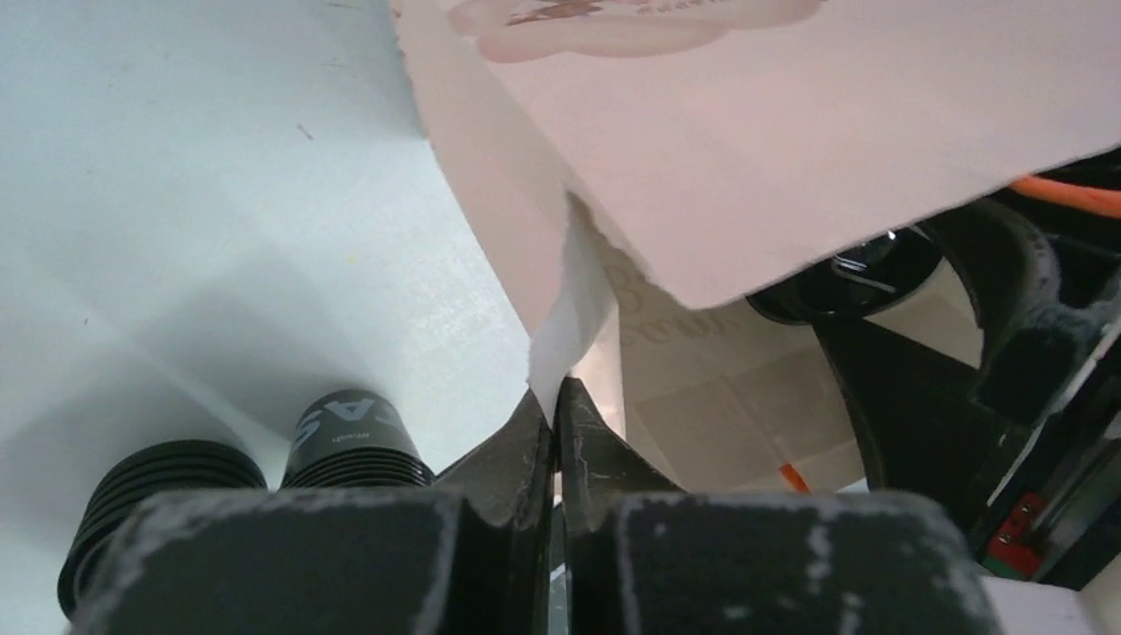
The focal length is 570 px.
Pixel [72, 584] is 8 cm above the work surface.
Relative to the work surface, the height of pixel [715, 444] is 22 cm.
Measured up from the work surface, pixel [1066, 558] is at 31 cm.
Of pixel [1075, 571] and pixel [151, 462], pixel [151, 462] is lower.
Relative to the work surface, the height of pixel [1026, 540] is 31 cm.
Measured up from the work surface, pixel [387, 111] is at 0 cm.
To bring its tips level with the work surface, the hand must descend 23 cm.
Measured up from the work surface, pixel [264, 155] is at 0 cm.
